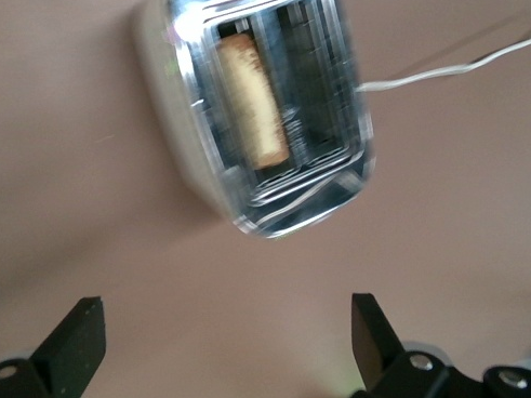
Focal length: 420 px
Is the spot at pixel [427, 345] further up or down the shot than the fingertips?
Down
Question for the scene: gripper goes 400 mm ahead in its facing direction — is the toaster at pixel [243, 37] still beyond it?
No
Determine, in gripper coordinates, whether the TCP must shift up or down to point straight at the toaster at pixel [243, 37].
Up
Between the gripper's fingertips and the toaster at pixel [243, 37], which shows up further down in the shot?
The gripper's fingertips
